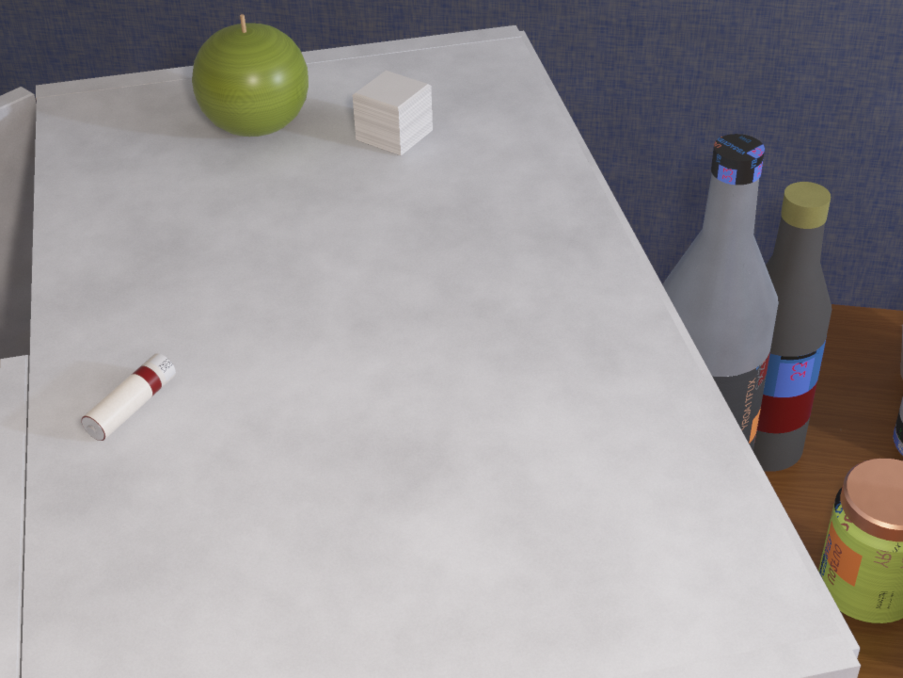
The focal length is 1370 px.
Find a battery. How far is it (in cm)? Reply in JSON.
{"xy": [128, 396], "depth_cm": 62.9}
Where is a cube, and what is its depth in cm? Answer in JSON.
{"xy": [392, 112], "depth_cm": 78.2}
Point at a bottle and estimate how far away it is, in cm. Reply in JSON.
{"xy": [795, 327], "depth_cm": 94.0}
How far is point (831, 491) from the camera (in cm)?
101.4
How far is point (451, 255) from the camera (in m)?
0.726
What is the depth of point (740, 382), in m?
0.897
